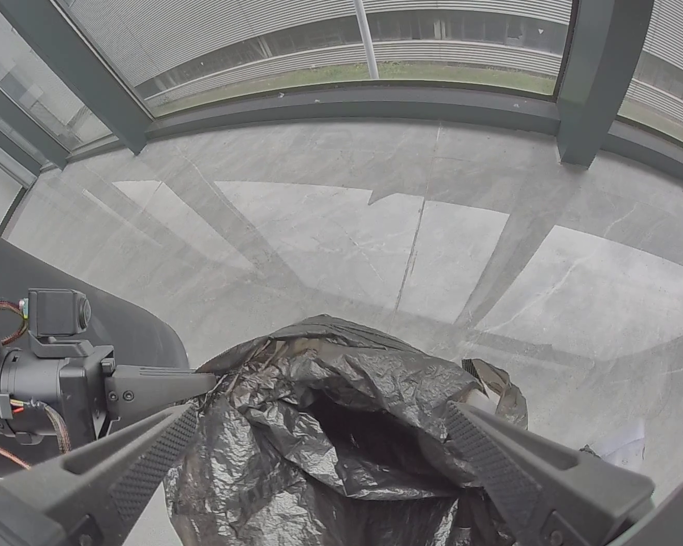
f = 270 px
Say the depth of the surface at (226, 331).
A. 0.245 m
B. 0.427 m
B.
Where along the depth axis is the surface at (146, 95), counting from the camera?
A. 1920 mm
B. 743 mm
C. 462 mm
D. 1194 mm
B.
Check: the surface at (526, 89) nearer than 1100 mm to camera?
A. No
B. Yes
B.
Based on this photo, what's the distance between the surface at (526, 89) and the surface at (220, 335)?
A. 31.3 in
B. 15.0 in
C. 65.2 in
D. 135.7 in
A.
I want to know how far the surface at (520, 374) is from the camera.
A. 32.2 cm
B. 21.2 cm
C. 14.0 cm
A.
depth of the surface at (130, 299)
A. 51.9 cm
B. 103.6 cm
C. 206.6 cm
A.
